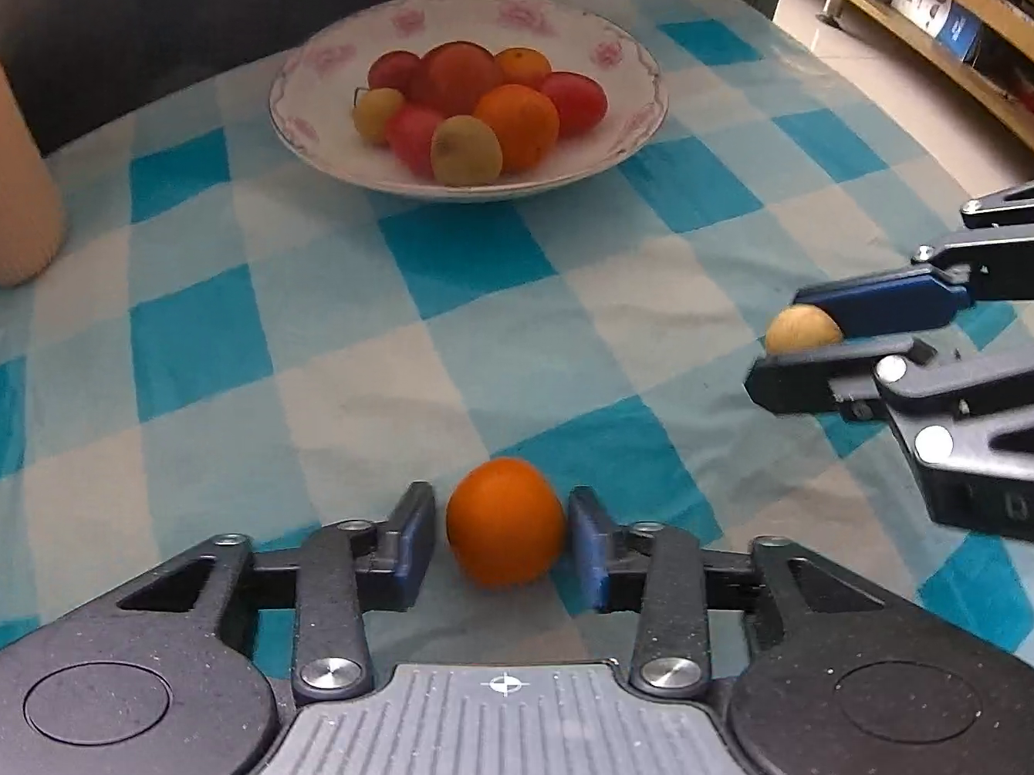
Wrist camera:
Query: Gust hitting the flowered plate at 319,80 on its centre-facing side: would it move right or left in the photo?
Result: left
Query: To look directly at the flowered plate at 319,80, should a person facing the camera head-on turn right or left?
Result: right
